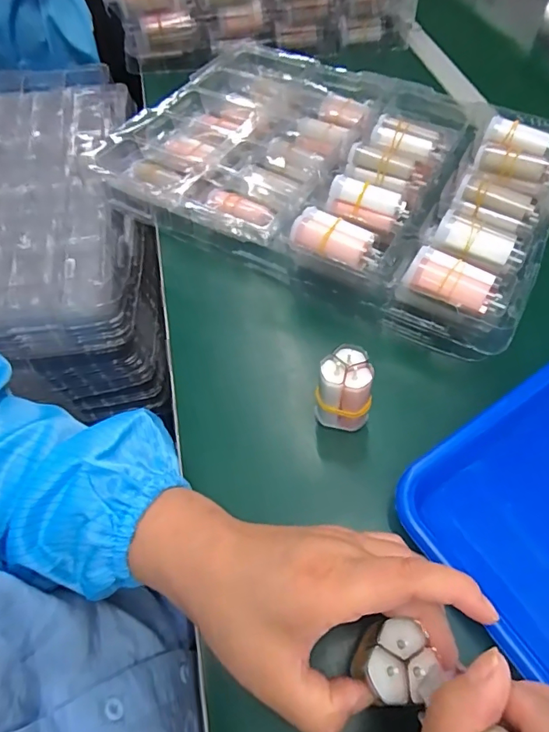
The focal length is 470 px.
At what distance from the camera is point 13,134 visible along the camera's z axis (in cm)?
64.2

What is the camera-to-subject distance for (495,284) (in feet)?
1.088

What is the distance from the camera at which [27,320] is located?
0.510 metres

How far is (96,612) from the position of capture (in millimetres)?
327

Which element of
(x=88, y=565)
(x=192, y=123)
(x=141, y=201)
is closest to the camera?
(x=88, y=565)

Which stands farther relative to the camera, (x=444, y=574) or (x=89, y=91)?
(x=89, y=91)

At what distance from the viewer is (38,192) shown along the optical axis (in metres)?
0.598

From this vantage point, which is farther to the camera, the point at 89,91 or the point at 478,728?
the point at 89,91

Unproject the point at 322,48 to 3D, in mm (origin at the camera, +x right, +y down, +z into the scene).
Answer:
(76, -482, 690)

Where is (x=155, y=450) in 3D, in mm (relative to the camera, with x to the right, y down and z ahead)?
(-75, 55, 317)

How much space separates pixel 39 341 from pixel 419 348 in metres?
0.400

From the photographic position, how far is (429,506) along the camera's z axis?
300 mm

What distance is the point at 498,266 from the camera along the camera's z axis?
35.4cm

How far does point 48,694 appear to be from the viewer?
10.83 inches

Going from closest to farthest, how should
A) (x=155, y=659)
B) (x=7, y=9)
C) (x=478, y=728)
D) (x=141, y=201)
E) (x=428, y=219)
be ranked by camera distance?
1. (x=478, y=728)
2. (x=155, y=659)
3. (x=428, y=219)
4. (x=141, y=201)
5. (x=7, y=9)

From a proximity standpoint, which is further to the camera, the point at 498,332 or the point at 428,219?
the point at 428,219

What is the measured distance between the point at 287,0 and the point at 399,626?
755mm

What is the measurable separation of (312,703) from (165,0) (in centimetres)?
75.8

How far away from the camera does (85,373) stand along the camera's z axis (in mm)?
588

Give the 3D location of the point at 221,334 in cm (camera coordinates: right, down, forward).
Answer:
(-4.4, -2.9, 42.3)

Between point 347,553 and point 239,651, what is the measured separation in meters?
0.064

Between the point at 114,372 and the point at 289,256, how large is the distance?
29.1 cm

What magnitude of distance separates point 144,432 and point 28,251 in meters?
0.348
